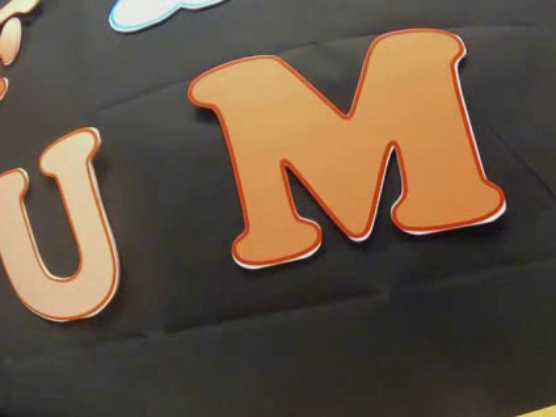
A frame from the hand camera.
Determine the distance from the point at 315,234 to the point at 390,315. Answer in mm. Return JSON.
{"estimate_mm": 178}
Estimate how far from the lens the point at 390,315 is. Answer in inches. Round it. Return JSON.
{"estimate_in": 23}
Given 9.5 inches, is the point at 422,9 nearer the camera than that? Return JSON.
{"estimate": false}
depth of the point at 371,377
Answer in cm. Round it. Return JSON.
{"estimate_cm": 60}
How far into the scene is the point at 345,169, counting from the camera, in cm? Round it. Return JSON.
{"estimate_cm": 57}
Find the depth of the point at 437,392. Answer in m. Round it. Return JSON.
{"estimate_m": 0.59}
